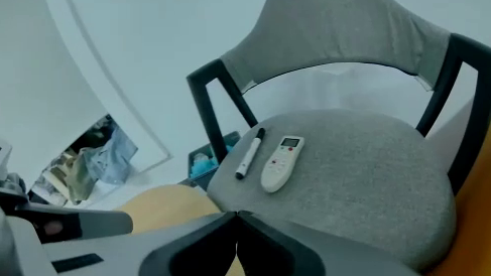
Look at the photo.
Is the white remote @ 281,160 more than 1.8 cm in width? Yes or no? Yes
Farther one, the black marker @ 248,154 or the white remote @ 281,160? black marker
